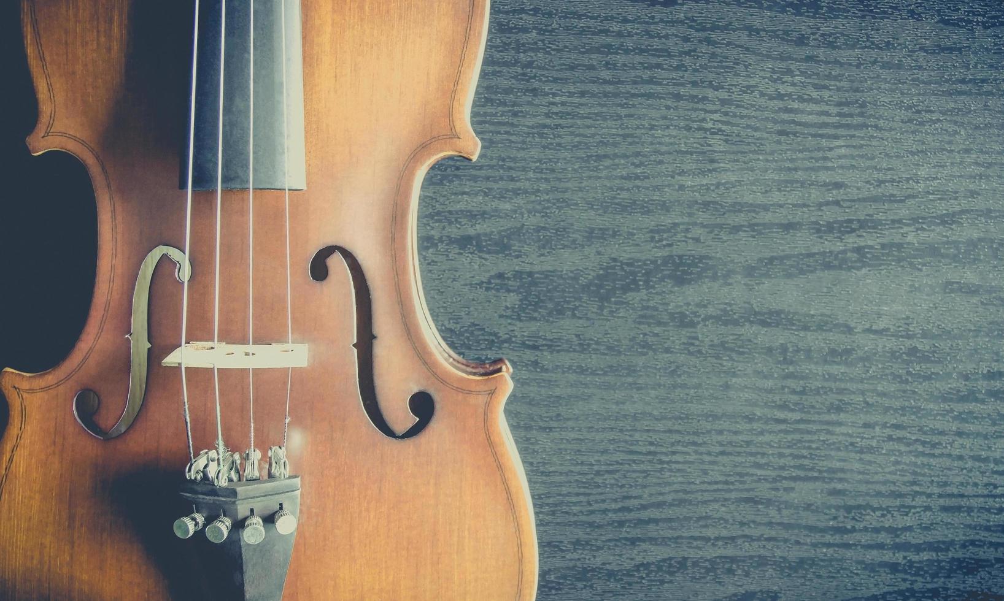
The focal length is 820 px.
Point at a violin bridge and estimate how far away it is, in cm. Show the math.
Location: (238, 355)
Opposite edges: (161, 361), (306, 355)
Apparent size = √((306 - 161)² + (361 - 355)²) = 145 px
Physical size ≈ 4.4 cm
Depth = focal length × physical size / apparent size = 820 × 4.4 / 145 = 24.9 cm
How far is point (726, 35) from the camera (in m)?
0.33
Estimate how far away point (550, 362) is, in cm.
33.0
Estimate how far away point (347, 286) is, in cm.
25.6
